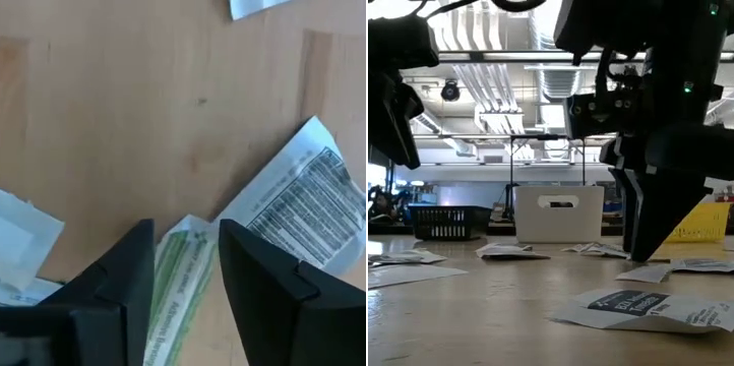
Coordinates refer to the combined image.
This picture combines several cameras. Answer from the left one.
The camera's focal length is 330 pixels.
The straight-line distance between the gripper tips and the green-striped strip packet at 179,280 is 1.6 centimeters.
